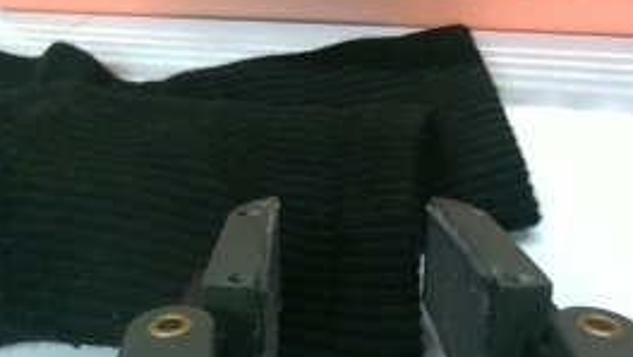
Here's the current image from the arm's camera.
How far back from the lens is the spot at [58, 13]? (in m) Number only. 0.211
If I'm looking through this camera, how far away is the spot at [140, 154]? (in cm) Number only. 11.6
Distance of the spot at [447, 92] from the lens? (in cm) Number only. 13.6
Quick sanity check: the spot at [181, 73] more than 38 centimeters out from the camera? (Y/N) N
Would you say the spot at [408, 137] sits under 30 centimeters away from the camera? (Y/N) Y
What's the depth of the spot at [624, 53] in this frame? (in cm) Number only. 15.2
